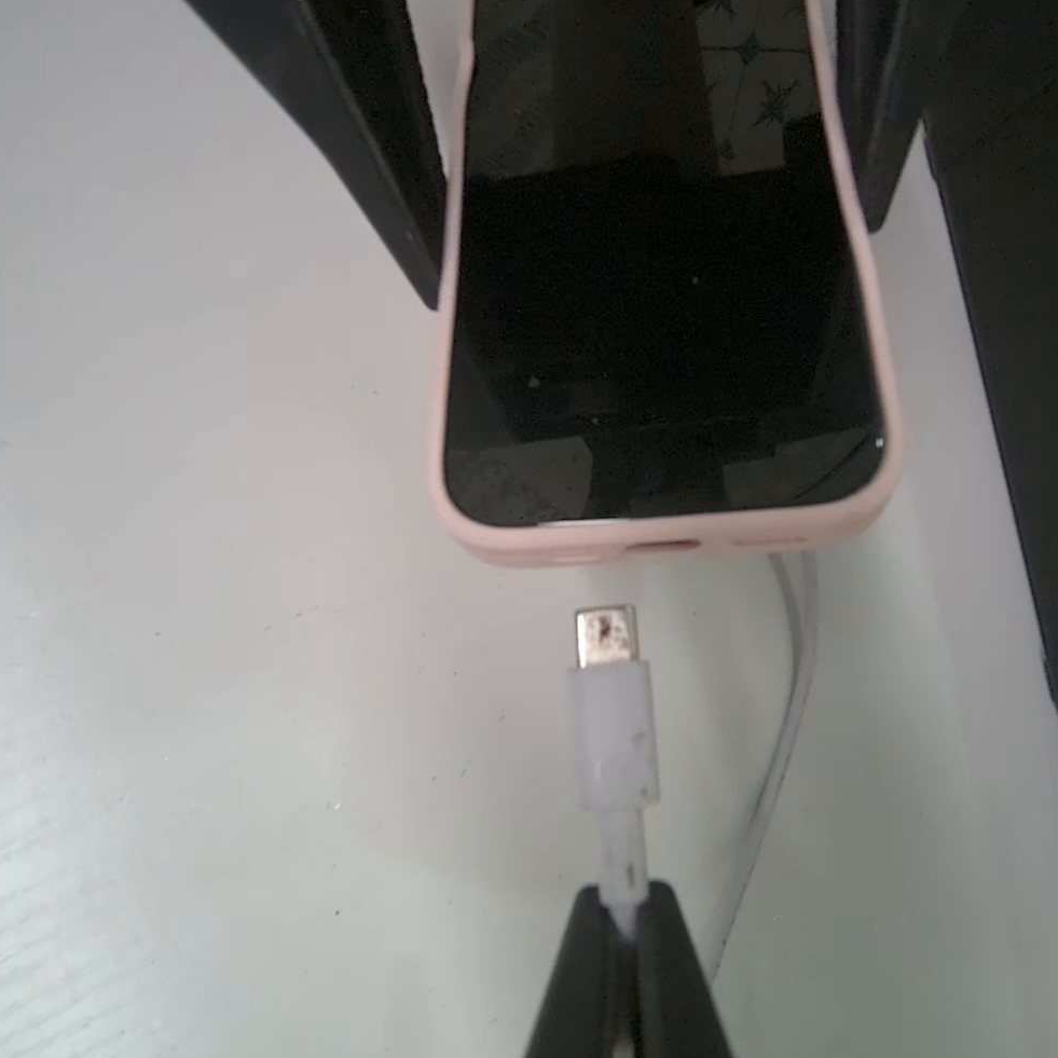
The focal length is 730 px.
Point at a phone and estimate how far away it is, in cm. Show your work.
Pixel: (665, 368)
Edge pixels: (447, 233), (858, 207)
Apparent span = √((858 − 447)² + (233 − 207)²) = 412 px
Real span ≈ 5.8 cm
Depth = focal length × real span / apparent span = 730 × 5.8 / 412 = 10.3 cm
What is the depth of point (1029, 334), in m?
0.243
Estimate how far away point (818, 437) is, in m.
0.090
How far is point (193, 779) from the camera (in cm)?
16.5
